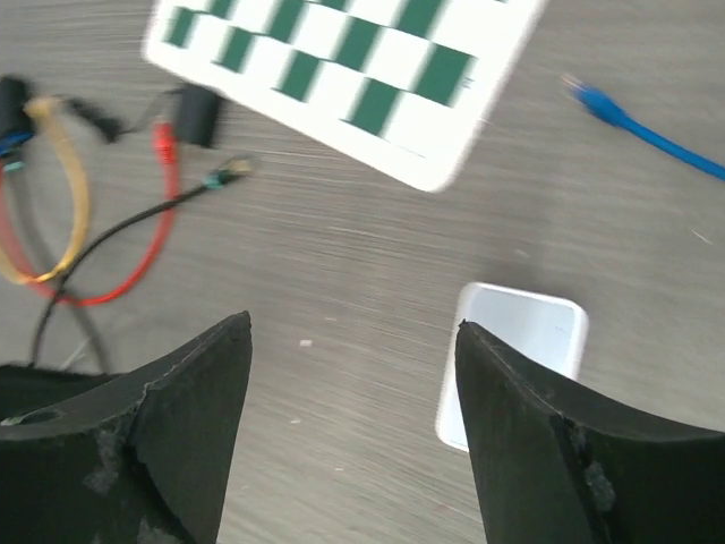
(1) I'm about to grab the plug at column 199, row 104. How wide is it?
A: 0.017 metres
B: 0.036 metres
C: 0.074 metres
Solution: B
